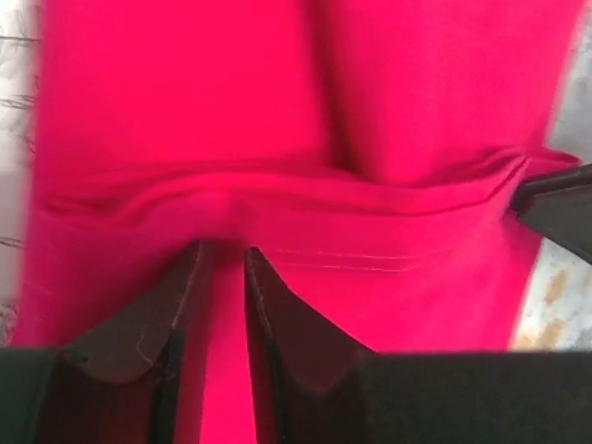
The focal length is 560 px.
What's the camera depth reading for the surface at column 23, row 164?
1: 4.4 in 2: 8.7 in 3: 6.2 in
1
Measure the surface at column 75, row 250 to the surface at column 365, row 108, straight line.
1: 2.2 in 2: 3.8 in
2
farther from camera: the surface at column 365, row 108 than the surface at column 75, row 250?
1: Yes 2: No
1
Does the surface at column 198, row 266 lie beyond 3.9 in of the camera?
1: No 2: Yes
2
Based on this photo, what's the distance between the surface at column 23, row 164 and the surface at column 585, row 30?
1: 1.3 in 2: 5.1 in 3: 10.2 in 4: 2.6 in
3
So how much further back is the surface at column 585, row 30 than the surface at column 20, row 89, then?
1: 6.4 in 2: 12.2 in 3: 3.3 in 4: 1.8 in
1
